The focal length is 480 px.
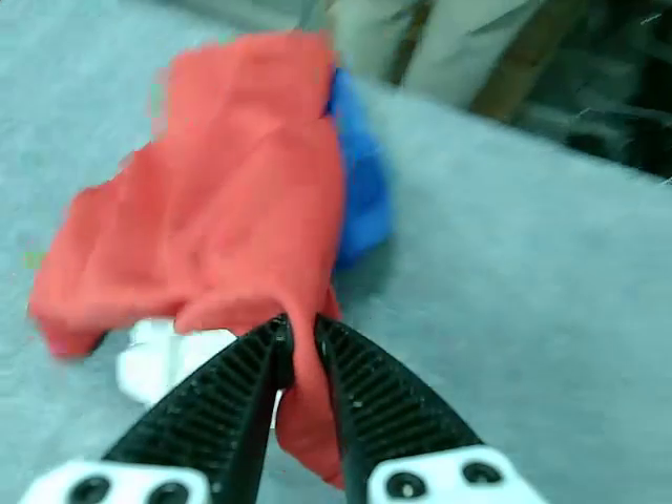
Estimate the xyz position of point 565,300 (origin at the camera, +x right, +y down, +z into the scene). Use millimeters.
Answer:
(172, 39, 340)

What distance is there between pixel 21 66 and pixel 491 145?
0.420 meters

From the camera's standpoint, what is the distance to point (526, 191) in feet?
1.225

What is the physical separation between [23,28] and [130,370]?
363 millimetres

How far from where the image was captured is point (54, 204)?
0.376 m

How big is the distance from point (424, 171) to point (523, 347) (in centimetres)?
14.9

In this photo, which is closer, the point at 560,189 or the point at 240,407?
the point at 240,407

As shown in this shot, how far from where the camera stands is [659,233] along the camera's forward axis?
0.359 meters

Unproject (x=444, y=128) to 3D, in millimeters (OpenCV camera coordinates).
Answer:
(101, -97, 396)

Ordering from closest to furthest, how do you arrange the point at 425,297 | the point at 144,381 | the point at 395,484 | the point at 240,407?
the point at 395,484 < the point at 240,407 < the point at 144,381 < the point at 425,297

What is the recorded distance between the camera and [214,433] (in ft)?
0.288

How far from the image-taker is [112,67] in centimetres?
43.0

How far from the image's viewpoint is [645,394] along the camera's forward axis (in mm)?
315

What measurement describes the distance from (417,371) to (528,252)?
0.123 meters

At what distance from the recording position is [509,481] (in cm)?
7.3

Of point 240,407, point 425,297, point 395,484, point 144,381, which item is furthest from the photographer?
point 425,297

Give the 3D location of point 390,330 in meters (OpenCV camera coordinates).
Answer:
(0.047, 0.059, 0.332)

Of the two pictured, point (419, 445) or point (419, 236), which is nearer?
point (419, 445)

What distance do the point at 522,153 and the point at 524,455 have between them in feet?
0.736

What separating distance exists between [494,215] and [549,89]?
3.526ft

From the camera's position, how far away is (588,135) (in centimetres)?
119.6

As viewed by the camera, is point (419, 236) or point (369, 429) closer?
point (369, 429)

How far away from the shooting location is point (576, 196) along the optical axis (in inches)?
14.61
